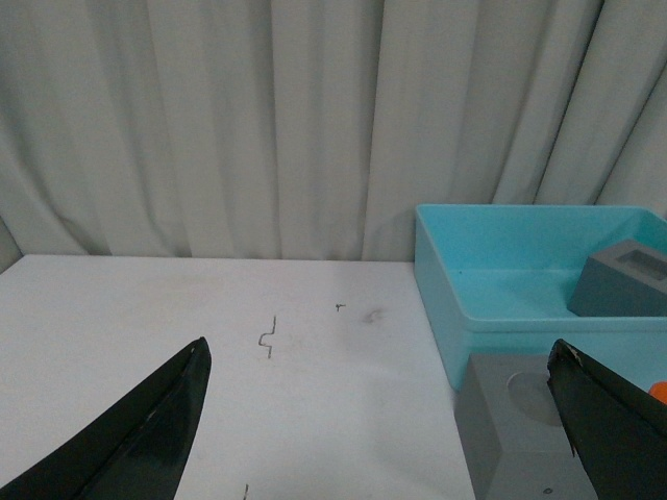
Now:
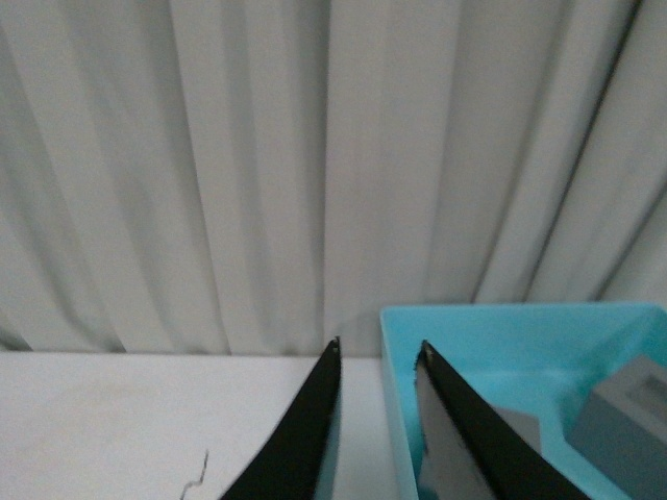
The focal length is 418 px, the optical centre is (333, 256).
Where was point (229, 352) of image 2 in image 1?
[281, 256]
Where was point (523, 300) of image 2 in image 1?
[533, 203]
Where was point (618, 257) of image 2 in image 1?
[610, 162]
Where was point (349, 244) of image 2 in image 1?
[393, 143]
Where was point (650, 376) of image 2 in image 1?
[636, 250]
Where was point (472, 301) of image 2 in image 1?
[492, 203]
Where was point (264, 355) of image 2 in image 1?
[312, 257]
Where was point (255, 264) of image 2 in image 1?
[315, 164]
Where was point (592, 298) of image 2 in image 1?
[589, 203]
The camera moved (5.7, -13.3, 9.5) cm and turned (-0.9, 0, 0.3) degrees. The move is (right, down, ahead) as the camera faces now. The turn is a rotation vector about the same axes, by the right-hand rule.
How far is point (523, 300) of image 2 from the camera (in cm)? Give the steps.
Match in image 1: (533, 203)
Lens distortion: small
With the camera's turn undone = (533, 203) rotated by (0.9, 0, -0.3) degrees = (533, 195)
Shift in y = 195 - 300 = -105 px
Pixels from centre = 195 - 256 = -61 px
Depth = (focal length · move down - pixels from centre · move ahead) / shift = (418 · (-13.3) - (-61) · 9.5) / (-105) = (-5559.4 - (-579.5)) / (-105) = -4979.9 / (-105) = 47.4 cm
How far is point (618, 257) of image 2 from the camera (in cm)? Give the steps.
Match in image 1: (610, 162)
Lens distortion: small
With the camera's turn undone = (610, 162) rotated by (0.9, 0, -0.3) degrees = (611, 154)
Shift in y = 154 - 257 = -103 px
Pixels from centre = 154 - 256 = -102 px
Depth = (focal length · move down - pixels from centre · move ahead) / shift = (418 · (-13.3) - (-102) · 9.5) / (-103) = (-5559.4 - (-969)) / (-103) = -4590.4 / (-103) = 44.6 cm
